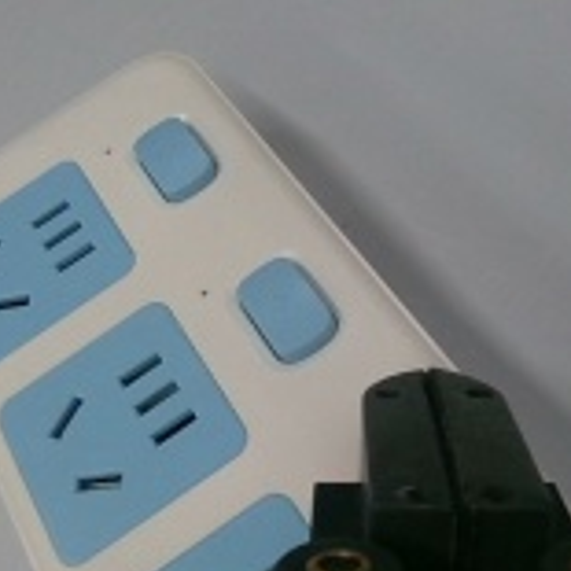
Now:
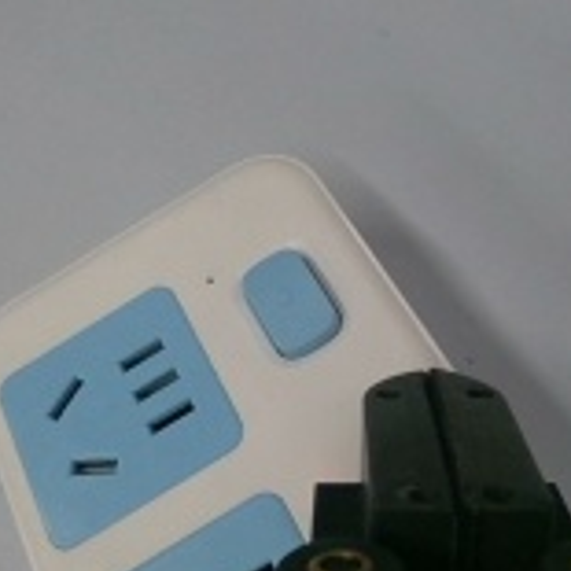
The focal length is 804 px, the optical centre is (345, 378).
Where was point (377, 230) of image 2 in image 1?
[266, 130]
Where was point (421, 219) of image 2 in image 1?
[303, 117]
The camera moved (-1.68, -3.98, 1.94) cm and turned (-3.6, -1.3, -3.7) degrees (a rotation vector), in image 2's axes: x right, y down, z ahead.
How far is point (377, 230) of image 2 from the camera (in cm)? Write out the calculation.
In image 1: (266, 130)
Lens distortion: small
With the camera's turn undone = (266, 130) rotated by (3.6, 1.3, 3.7) degrees = (301, 70)
Disparity in y = 70 - 230 = -160 px
Pixels from centre = 70 - 378 = -308 px
Depth = (focal length · move down - pixels from centre · move ahead) / disparity = (804 · (-3.98) - (-308) · 1.94) / (-160) = (-3199.92 - (-597.52)) / (-160) = -2602.4 / (-160) = 16.3 cm
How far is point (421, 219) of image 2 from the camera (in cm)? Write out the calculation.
In image 1: (303, 117)
Lens distortion: small
With the camera's turn undone = (303, 117) rotated by (3.6, 1.3, 3.7) degrees = (339, 59)
Disparity in y = 59 - 219 = -160 px
Pixels from centre = 59 - 378 = -319 px
Depth = (focal length · move down - pixels from centre · move ahead) / disparity = (804 · (-3.98) - (-319) · 1.94) / (-160) = (-3199.92 - (-618.86)) / (-160) = -2581.06 / (-160) = 16.1 cm
